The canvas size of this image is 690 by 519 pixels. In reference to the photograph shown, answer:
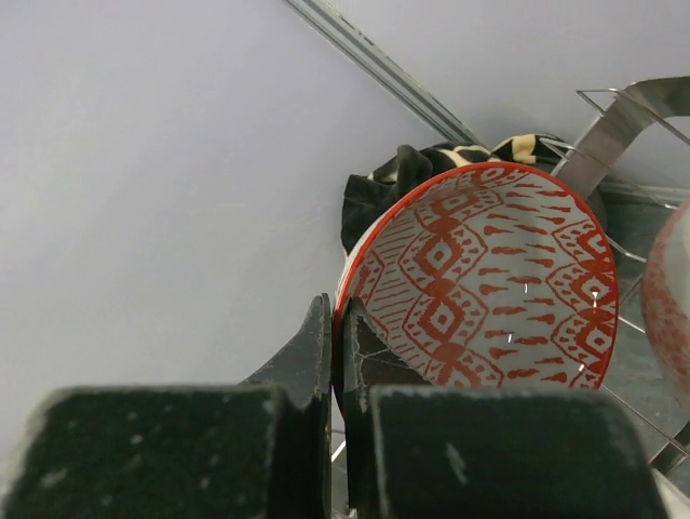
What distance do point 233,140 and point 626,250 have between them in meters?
0.61

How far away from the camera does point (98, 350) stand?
2.201 ft

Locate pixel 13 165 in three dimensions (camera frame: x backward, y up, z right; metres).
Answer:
(-0.590, 0.132, -0.468)

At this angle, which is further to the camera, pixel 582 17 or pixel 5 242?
pixel 5 242

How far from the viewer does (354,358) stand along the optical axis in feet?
0.30

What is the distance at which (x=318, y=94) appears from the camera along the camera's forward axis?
0.70m

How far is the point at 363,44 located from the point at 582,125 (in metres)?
0.36

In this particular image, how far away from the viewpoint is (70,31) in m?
0.58

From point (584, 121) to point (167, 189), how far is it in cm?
60.9

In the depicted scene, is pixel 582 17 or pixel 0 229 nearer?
pixel 582 17

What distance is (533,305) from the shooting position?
0.18 metres

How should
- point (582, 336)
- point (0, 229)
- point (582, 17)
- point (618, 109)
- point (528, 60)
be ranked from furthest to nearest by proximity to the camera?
point (0, 229) > point (528, 60) > point (582, 17) > point (618, 109) > point (582, 336)

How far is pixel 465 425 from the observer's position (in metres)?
0.03

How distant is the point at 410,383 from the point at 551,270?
0.413 feet

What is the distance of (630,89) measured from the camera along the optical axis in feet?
0.71

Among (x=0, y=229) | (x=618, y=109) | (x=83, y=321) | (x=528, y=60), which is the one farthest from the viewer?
(x=83, y=321)

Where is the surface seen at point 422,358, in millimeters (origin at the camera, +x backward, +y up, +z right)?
(-176, -41, 32)

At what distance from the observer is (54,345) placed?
2.132 ft

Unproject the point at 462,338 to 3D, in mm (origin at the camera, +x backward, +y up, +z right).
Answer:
(-181, -34, 51)

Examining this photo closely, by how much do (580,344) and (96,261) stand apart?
674 millimetres

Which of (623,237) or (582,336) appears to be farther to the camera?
(623,237)

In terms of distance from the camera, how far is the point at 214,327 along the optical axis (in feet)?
2.37

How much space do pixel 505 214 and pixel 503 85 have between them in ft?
1.62
